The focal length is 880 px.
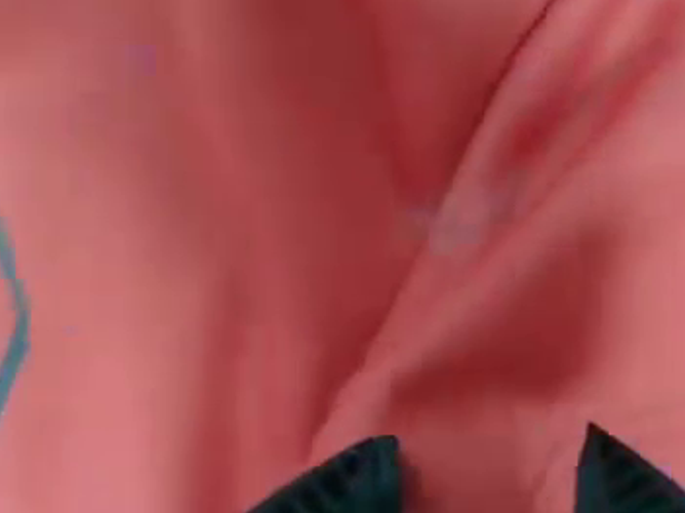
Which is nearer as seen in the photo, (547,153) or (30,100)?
(547,153)

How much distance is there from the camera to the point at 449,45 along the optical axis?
0.154 metres

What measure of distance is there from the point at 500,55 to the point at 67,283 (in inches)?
3.36

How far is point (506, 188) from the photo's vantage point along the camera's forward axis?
144 millimetres

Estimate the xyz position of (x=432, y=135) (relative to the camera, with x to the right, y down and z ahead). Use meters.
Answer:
(0.016, -0.021, 0.155)

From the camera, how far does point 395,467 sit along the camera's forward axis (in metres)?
0.124

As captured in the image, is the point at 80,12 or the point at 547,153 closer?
the point at 547,153

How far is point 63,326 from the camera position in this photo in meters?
0.162

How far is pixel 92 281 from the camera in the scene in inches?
6.27

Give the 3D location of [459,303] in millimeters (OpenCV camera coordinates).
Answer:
(19, 8, 142)

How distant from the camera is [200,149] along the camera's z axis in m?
0.161

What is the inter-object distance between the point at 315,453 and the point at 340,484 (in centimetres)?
3.5

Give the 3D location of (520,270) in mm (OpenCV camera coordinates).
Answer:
(28, 2, 139)

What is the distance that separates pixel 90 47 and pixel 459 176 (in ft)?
0.226

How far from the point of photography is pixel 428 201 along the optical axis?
0.493 feet

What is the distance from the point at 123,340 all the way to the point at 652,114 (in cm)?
9.5

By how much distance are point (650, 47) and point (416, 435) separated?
2.87 inches

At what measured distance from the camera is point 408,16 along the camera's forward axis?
155 millimetres

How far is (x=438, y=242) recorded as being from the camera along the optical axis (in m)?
0.149

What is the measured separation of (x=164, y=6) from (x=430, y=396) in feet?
0.266

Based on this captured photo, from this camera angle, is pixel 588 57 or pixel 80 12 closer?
pixel 588 57
